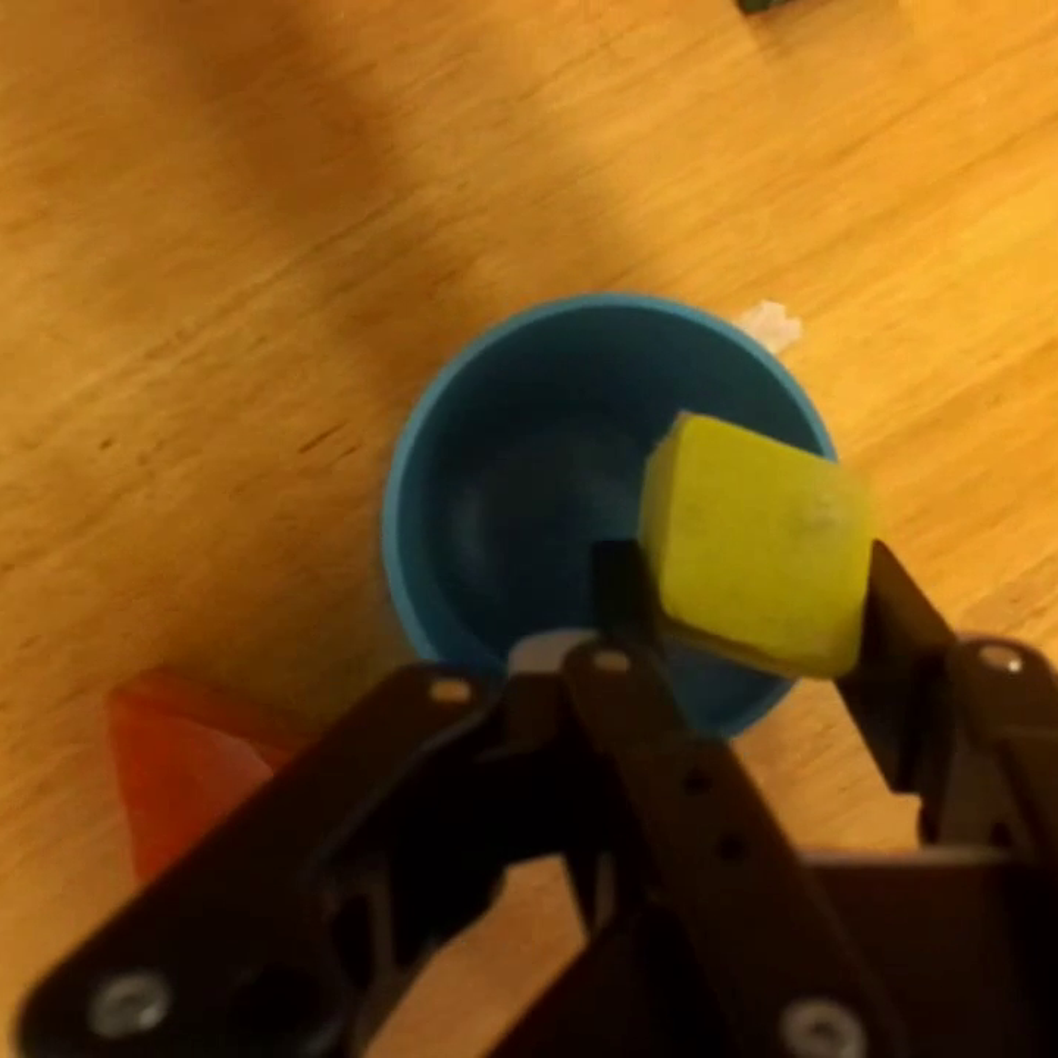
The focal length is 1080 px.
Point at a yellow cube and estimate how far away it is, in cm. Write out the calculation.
Position in the image: (754, 509)
Opposite edges: (724, 656), (784, 446)
Size in pixels = √((784 − 724)² + (656 − 446)²) = 218 px
Actual size ≈ 3.2 cm
Depth = focal length × actual size / size in pixels = 1080 × 3.2 / 218 = 15.9 cm
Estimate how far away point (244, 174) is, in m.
0.264
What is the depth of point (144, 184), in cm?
26.1
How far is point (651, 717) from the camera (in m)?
0.111
